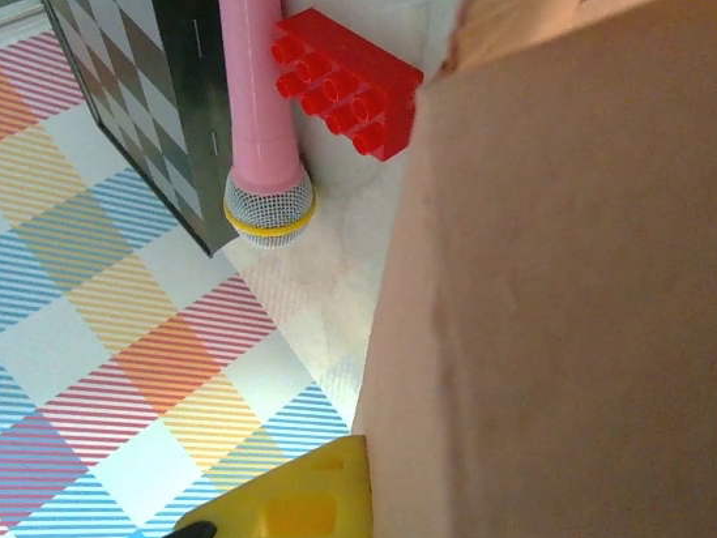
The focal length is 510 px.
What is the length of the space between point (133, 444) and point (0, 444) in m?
0.128

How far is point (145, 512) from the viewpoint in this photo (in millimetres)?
581

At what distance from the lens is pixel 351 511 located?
65mm

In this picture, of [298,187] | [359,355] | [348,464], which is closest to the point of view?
[348,464]

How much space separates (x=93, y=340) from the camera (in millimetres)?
578

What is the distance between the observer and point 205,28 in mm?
252

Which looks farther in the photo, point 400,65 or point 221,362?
point 221,362

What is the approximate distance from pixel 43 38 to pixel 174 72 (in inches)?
17.85

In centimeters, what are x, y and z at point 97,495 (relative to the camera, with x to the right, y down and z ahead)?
(-28.7, 25.0, 56.4)

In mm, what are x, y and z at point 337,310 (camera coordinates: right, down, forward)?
(-16, 32, 403)

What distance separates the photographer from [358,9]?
0.621ft

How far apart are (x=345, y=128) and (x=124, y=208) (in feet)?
1.589

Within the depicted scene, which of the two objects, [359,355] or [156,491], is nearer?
[359,355]

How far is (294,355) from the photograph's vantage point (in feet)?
2.197

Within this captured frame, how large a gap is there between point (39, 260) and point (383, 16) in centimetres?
53.1

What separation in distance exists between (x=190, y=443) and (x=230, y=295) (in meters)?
0.181

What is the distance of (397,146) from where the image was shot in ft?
0.653

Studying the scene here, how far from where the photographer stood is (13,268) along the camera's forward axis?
554 mm

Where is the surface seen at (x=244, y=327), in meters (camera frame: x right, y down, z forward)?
(-0.142, 0.073, 0.647)

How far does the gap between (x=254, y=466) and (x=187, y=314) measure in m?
0.206

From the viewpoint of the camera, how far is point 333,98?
0.193 metres

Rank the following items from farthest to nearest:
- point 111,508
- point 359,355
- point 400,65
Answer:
point 111,508 → point 359,355 → point 400,65

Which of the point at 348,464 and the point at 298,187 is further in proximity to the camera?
the point at 298,187
